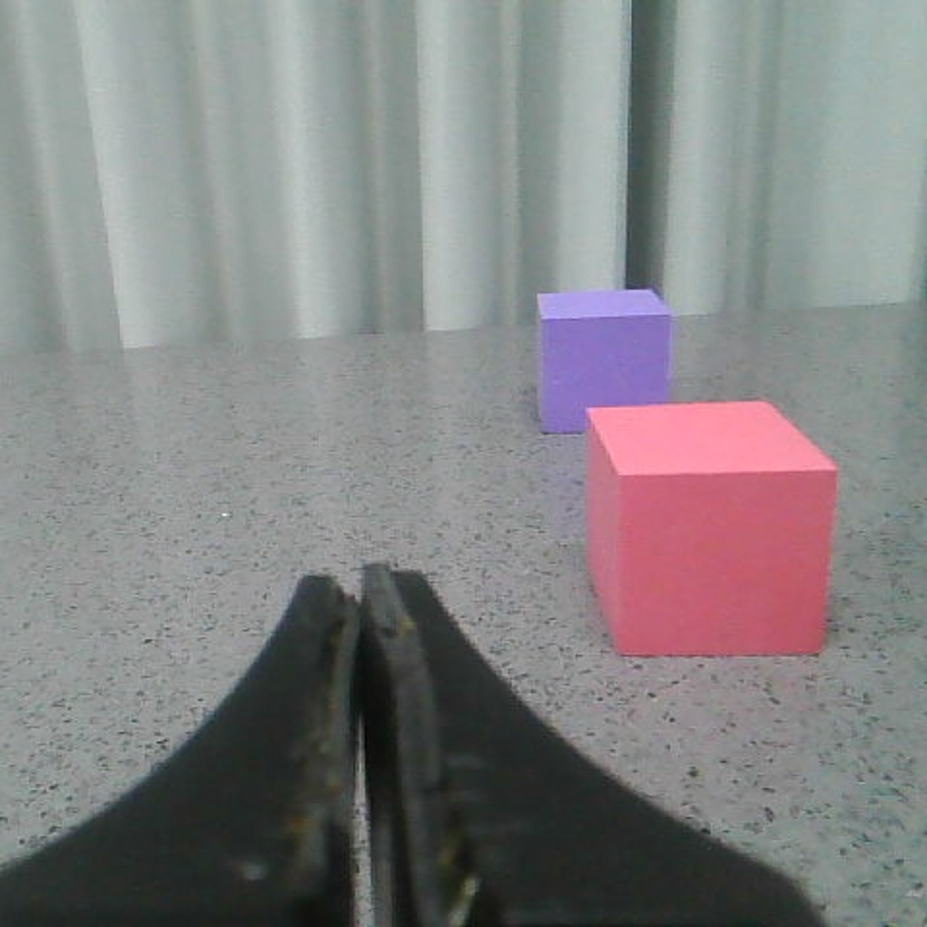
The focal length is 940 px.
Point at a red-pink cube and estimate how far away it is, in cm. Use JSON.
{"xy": [709, 493], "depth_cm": 27.2}
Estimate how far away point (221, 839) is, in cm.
6.2
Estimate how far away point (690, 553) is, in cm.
27.9
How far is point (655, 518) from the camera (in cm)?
27.6
